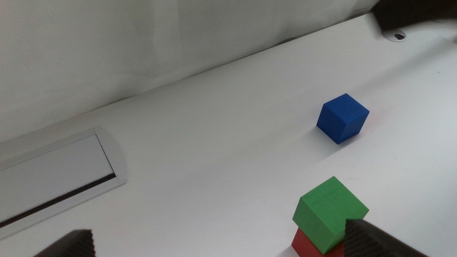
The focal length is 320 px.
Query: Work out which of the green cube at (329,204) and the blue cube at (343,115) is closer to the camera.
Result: The green cube is nearer the lens.
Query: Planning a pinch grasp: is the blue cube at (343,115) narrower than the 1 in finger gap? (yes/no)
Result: no
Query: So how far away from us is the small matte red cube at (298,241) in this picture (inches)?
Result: About 13.2 in.
